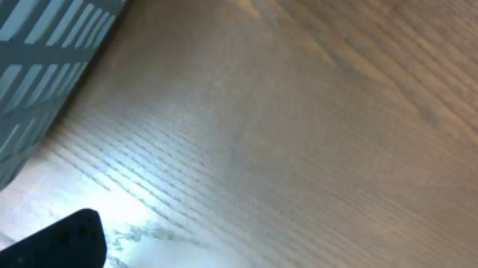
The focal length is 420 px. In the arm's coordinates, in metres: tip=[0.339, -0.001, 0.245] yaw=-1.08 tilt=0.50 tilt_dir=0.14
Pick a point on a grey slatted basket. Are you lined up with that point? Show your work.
Grey slatted basket: pixel (4, 9)
Spot straight below the gripper: (240, 130)
Gap right in the picture ≈ -0.091 m
Gap up in the picture ≈ 0.060 m
Picture right, in the arm's axes = (cos(yaw), sin(yaw)) = (cos(-1.08), sin(-1.08)) = (0.471, -0.882)
Picture up, in the arm's axes = (-sin(yaw), cos(yaw)) = (0.882, 0.471)
Move = gap right · picture right + gap up · picture up = -0.091 · (0.471, -0.882) + 0.060 · (0.882, 0.471) = (0.010, 0.109) m
New position = tip + move = (0.339, -0.001) + (0.010, 0.109) = (0.349, 0.108) m
Length of the move = √(0.010² + 0.109²) = 0.109 m
Lined up (within 0.02 m)? 0.109 ≥ 0.02, so no
